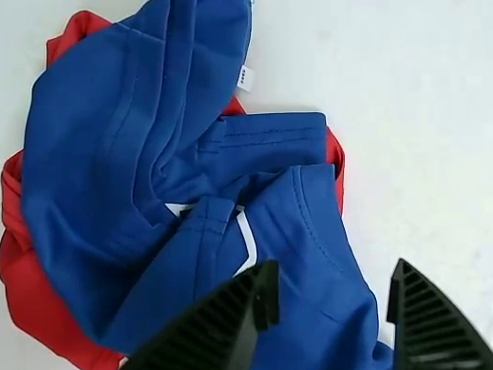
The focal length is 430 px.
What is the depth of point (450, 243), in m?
0.239
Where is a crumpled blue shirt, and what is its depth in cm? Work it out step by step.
Location: (184, 155)
Edges: (49, 279), (335, 196)
Apparent span = √((335 - 49)² + (279 - 196)²) = 298 px
Actual span ≈ 14.0 cm
Depth = focal length × actual span / apparent span = 430 × 14.0 / 298 = 20.2 cm
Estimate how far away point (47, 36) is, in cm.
25.5
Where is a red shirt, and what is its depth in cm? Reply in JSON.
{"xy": [34, 280], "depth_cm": 21.3}
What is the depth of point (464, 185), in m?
0.238
